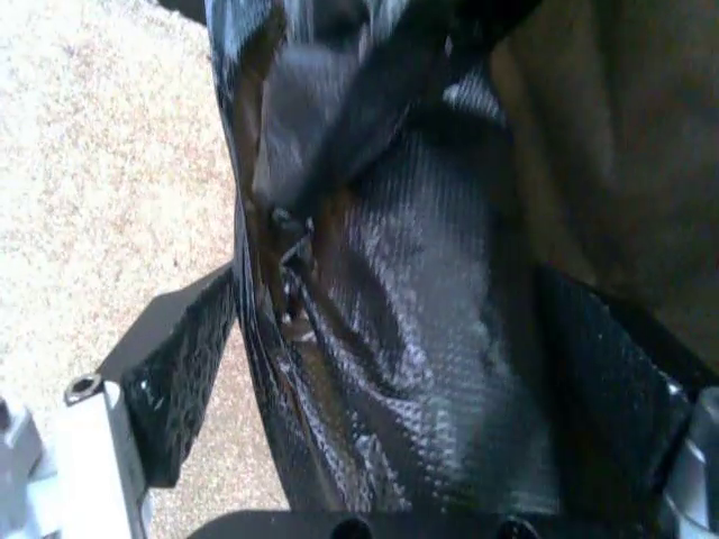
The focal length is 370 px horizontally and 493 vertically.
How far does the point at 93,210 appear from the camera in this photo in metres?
0.303

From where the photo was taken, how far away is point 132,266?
0.998ft

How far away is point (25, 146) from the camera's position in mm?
295

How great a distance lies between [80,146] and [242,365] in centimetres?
19.9

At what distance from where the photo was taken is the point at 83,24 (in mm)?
336

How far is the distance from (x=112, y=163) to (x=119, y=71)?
7.4 cm

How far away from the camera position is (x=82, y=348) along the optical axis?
27.6cm

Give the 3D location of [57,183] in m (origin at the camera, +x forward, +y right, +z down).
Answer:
(0.298, -0.249, -0.055)

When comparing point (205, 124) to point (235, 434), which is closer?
point (235, 434)

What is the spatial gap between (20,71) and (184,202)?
0.502 feet

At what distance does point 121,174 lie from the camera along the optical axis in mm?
319

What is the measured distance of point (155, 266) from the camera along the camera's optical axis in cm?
31.1

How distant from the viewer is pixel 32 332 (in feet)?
0.875

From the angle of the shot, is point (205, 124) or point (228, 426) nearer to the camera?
point (228, 426)

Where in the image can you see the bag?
(416, 336)

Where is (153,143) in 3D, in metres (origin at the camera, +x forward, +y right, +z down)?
(0.337, -0.191, -0.090)

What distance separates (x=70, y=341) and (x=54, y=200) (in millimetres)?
91
